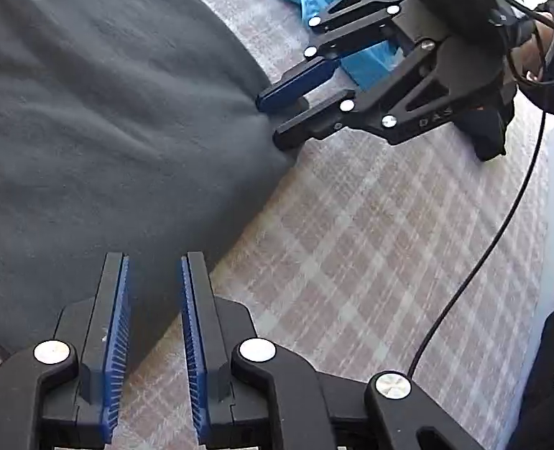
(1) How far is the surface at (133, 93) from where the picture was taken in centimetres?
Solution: Approx. 24.1 centimeters.
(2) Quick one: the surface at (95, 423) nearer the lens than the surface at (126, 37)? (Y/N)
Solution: Y.
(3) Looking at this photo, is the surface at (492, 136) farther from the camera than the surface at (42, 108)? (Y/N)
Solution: Y.
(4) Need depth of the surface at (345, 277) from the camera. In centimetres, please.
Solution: Approx. 28.6 centimeters.
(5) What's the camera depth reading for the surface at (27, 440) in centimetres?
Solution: Approx. 5.3 centimeters.
